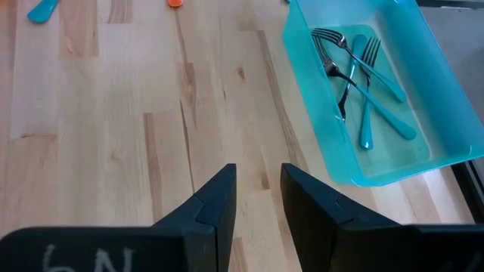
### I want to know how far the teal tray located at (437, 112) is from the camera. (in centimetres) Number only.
33.9

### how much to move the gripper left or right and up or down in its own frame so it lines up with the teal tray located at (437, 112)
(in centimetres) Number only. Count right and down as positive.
26.4, 3.5

